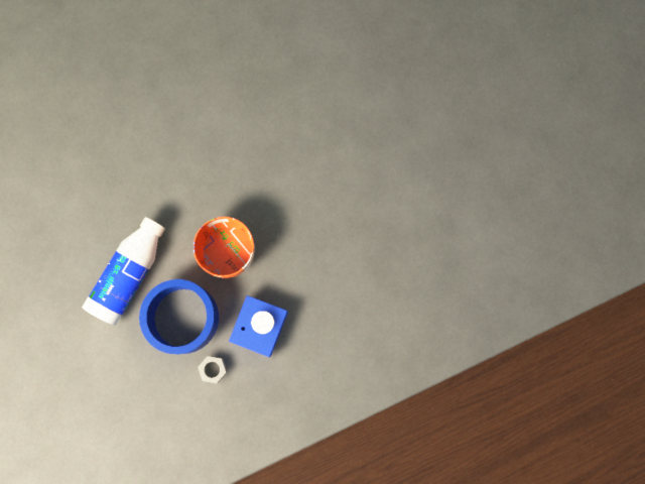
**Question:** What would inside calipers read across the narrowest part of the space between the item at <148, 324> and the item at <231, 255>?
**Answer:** 2.1 cm

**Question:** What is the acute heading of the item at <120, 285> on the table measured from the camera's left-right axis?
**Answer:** 61 deg

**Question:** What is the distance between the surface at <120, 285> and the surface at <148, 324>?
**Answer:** 6.0 cm

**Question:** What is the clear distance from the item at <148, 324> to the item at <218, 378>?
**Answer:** 1.4 cm

